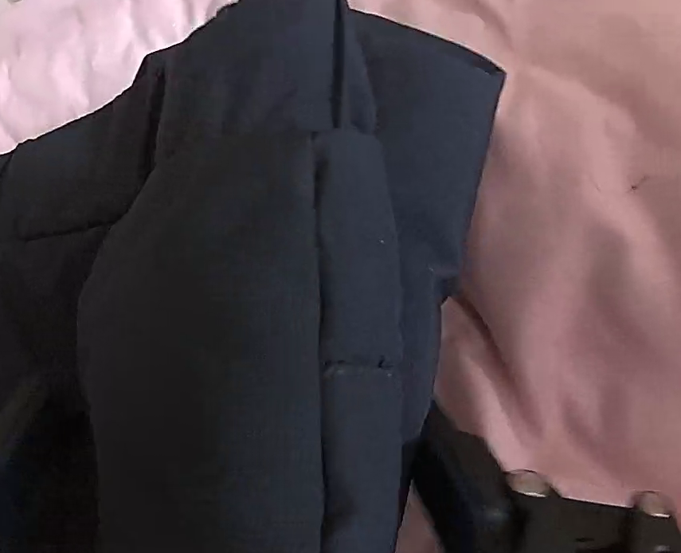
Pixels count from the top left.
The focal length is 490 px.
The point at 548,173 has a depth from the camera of fourteen centimetres.
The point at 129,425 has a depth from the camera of seven centimetres.
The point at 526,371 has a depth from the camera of twelve centimetres.
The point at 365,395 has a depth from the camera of seven centimetres.
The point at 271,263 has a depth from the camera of seven centimetres.
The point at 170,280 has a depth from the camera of seven centimetres.
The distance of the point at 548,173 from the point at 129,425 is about thirteen centimetres.
